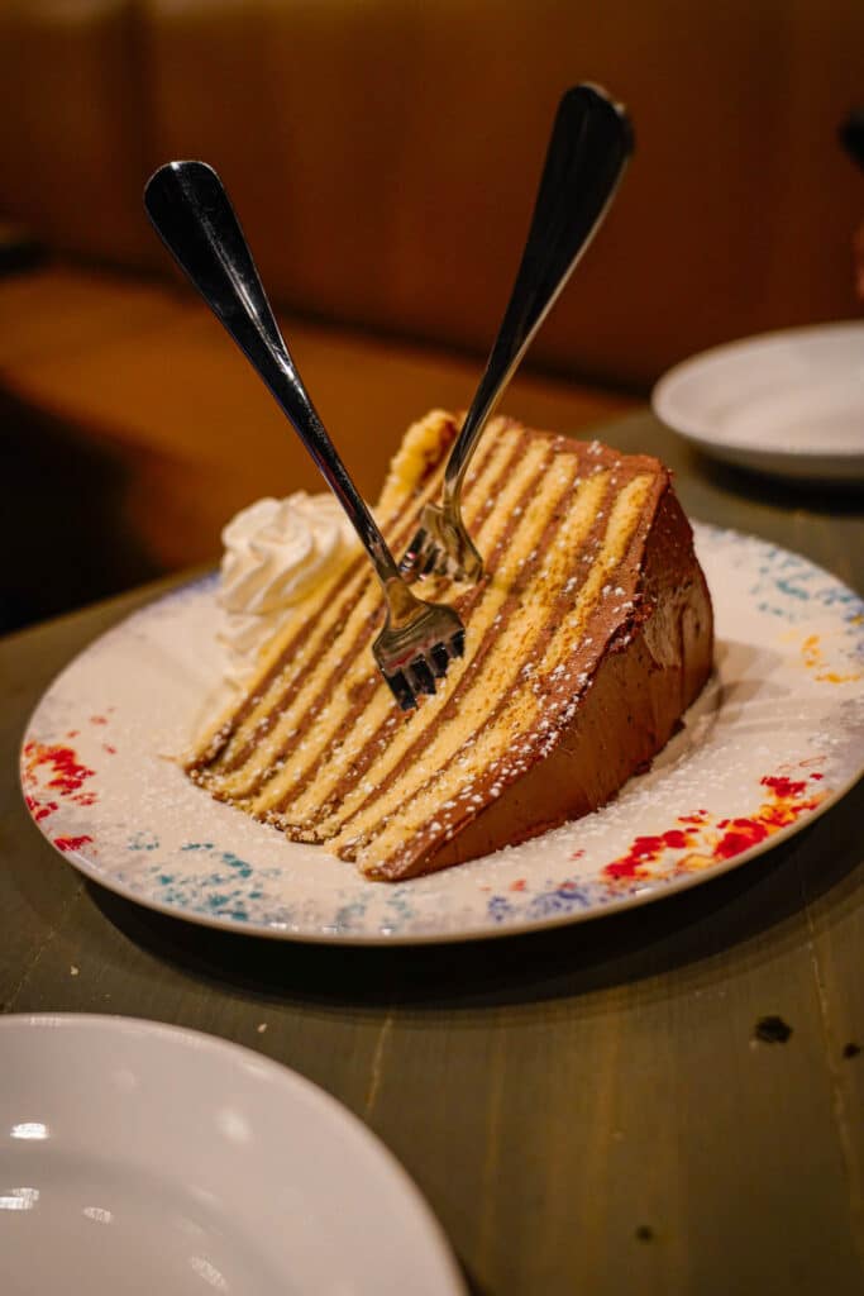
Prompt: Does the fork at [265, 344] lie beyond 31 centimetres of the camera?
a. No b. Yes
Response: b

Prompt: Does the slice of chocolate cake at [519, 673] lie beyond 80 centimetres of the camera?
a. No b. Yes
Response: a

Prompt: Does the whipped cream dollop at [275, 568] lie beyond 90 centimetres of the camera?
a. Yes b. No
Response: b

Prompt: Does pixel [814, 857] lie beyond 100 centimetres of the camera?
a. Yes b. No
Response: b

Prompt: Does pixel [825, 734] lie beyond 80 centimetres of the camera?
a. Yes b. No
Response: b

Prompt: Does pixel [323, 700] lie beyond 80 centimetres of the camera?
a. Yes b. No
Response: b

